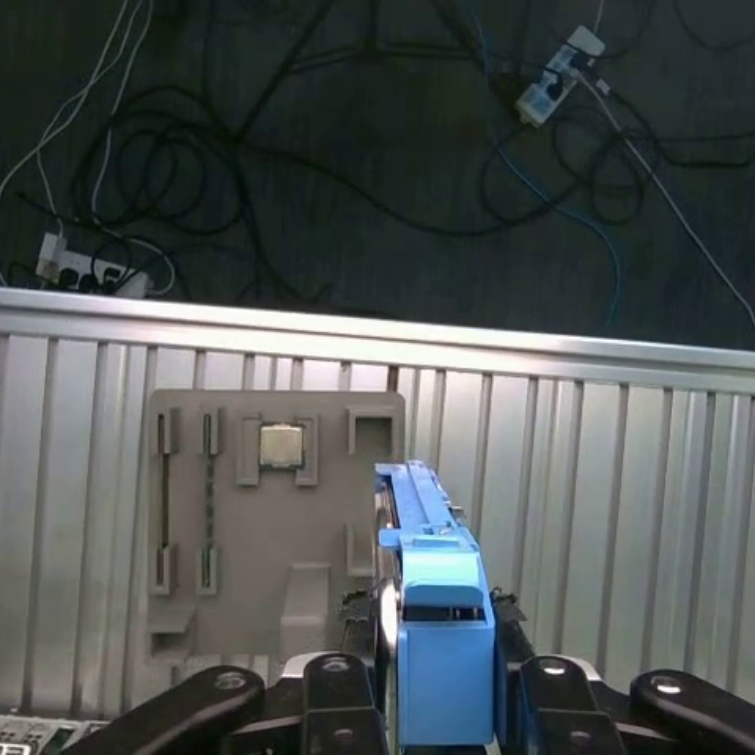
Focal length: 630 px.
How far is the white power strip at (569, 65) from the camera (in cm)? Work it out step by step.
Real size ≈ 24.4 cm
Opposite edges: (524, 120), (594, 35)
Size in pixels = sqrt((594 - 524)^2 + (120 - 35)^2) = 110 px
Distance from the camera = focal length * real size / size in pixels = 630 * 24.4 / 110 = 139.7 cm
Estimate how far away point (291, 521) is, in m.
0.50
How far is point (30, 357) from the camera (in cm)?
49.8
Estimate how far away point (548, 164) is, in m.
1.33
